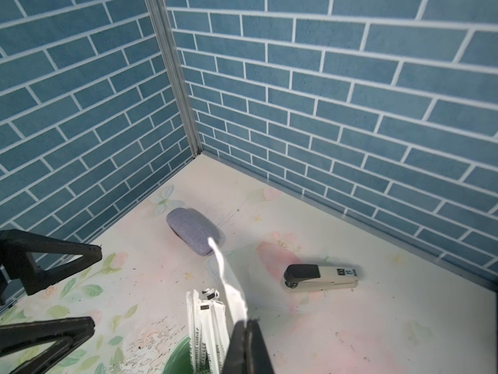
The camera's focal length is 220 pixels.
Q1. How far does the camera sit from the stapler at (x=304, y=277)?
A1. Its depth is about 43 cm.

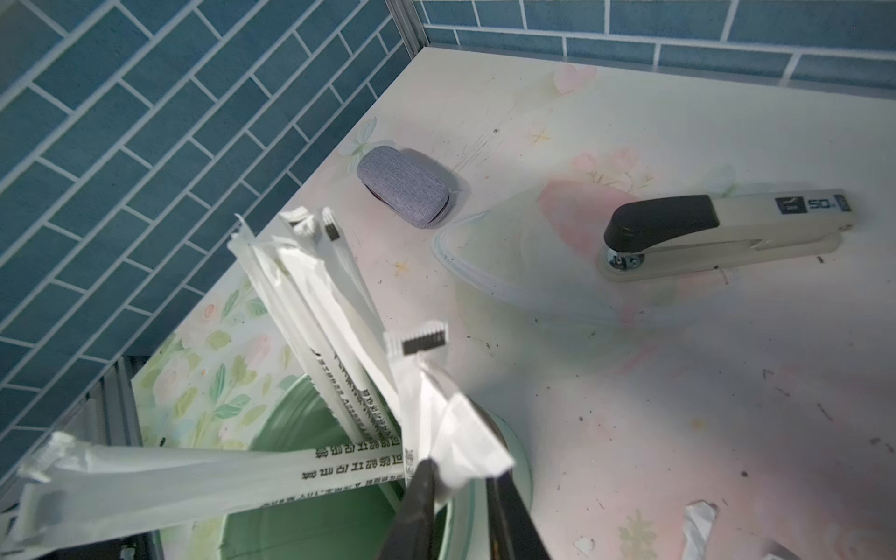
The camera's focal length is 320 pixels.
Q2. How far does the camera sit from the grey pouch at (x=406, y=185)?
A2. Its depth is about 37 cm.

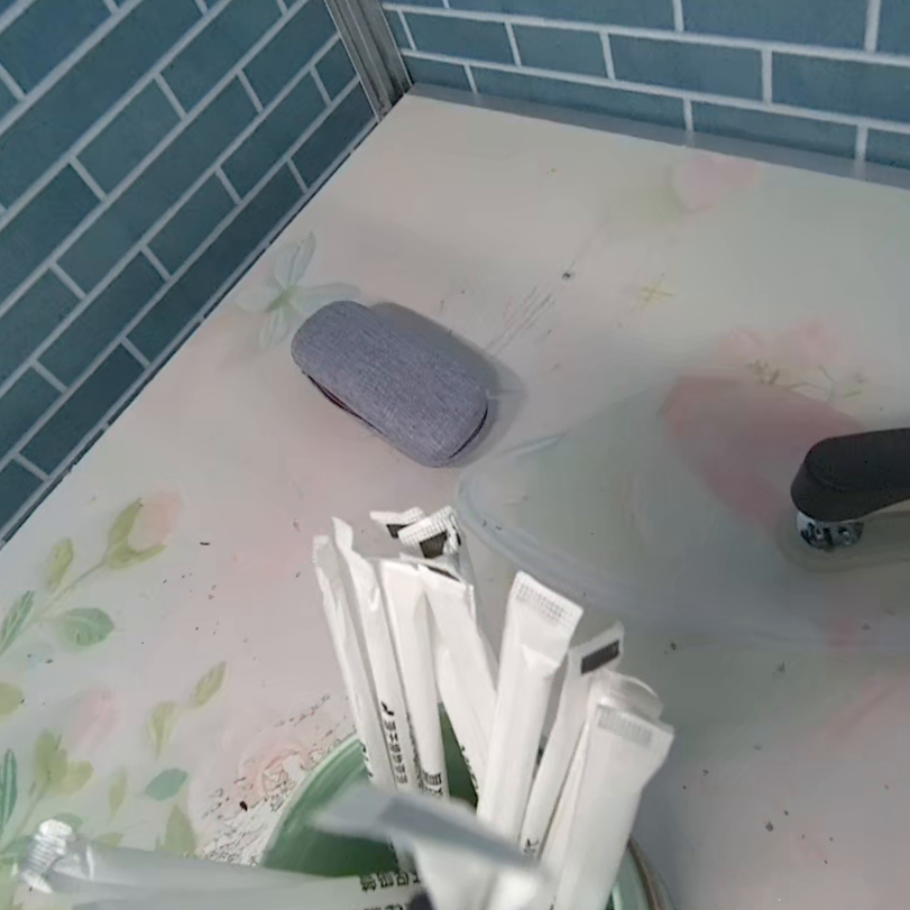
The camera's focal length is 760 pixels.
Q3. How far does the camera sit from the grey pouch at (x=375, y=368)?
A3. Its depth is about 47 cm.

